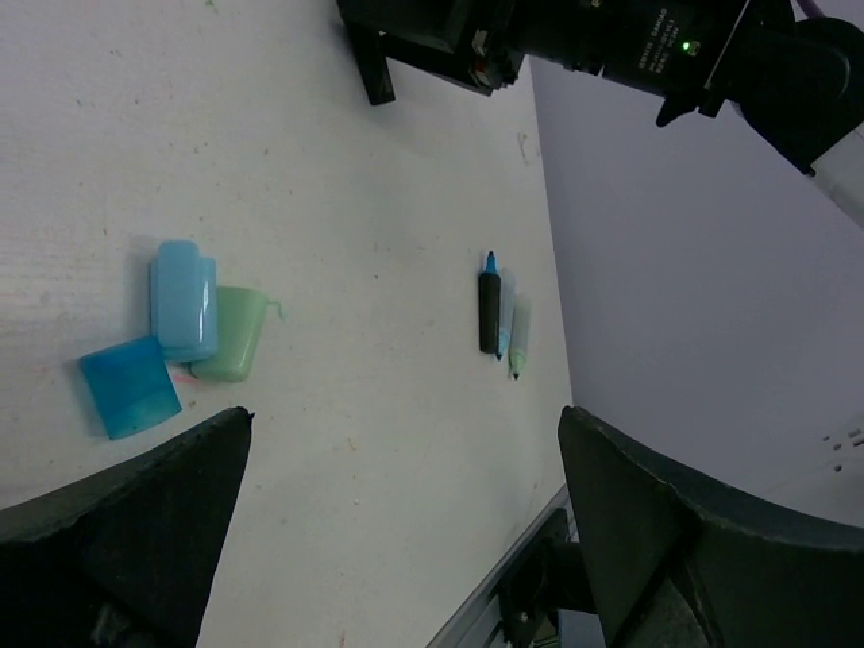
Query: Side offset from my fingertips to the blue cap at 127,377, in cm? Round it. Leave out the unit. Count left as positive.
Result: 10
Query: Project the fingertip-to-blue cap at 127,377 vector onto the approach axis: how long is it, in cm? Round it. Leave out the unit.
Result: 3
